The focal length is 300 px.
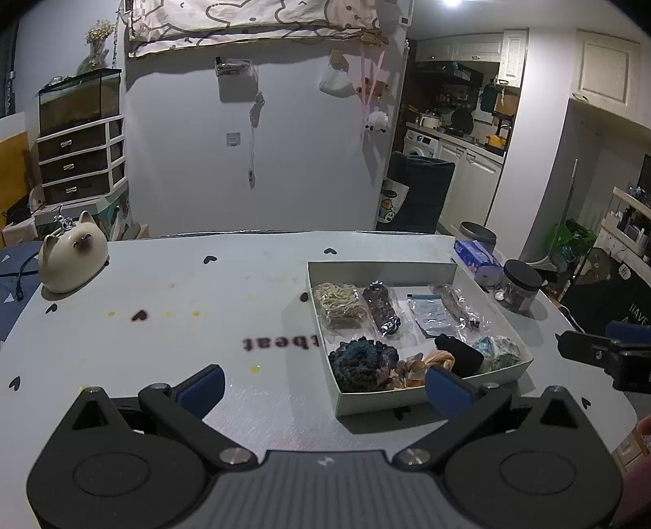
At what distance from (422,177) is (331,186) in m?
0.486

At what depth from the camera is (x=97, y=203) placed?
2.649 ft

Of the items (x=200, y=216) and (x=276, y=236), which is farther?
(x=200, y=216)

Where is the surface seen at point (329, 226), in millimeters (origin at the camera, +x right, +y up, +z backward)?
(25, 339, -1416)

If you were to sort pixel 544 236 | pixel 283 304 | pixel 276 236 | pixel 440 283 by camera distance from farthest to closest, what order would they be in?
pixel 544 236, pixel 276 236, pixel 440 283, pixel 283 304

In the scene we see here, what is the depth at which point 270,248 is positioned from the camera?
0.654 m

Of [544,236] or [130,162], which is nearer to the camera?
[130,162]

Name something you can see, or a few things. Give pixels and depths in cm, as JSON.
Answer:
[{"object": "white open box", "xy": [382, 268], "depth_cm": 56.6}, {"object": "teal patterned scrunchie", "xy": [500, 347], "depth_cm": 39.6}, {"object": "dark blue knitted scrunchie", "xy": [360, 359], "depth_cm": 37.0}]

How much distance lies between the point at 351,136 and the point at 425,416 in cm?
116.4

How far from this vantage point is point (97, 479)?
0.134 ft

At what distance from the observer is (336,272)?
54.9cm

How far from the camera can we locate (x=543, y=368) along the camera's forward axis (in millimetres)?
441

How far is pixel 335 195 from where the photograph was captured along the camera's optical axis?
1326 mm

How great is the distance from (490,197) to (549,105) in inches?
34.51

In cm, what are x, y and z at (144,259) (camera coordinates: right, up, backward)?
(-38.9, 8.2, -57.1)

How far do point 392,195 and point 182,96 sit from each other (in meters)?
1.082

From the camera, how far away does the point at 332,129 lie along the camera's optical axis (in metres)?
1.129

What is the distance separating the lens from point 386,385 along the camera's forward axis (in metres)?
0.385
